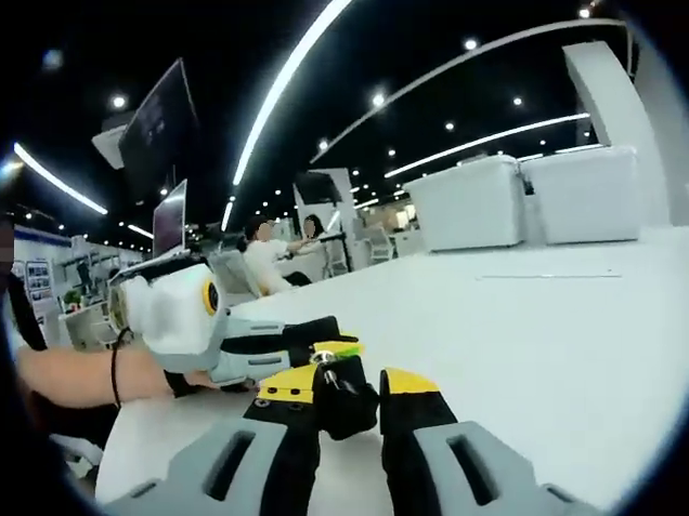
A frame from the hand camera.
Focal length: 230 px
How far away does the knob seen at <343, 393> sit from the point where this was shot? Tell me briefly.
Maybe 8.9 centimeters.

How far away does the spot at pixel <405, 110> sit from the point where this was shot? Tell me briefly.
Maybe 323.5 centimeters.

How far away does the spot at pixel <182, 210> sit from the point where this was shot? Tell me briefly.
Maybe 59.1 centimeters.

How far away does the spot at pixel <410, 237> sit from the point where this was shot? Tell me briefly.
Maybe 292.0 centimeters.

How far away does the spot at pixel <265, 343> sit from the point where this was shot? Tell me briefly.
Maybe 18.1 centimeters.

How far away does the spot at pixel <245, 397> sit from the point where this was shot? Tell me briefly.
Maybe 16.2 centimeters.

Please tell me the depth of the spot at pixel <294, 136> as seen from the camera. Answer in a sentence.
The depth is 344.0 centimeters.

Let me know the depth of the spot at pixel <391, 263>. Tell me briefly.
Roughly 76.6 centimeters from the viewpoint.

